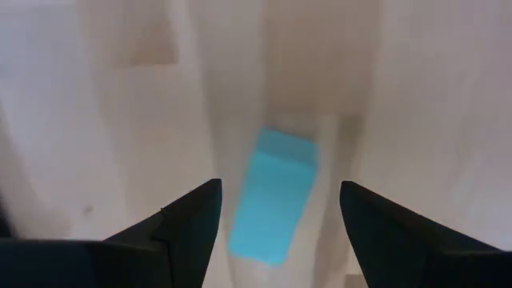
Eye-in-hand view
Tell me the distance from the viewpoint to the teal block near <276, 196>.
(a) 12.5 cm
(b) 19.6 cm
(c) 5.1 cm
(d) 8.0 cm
(a) 12.5 cm

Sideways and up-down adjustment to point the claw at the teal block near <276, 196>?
left 0.2 cm, then down 1.0 cm

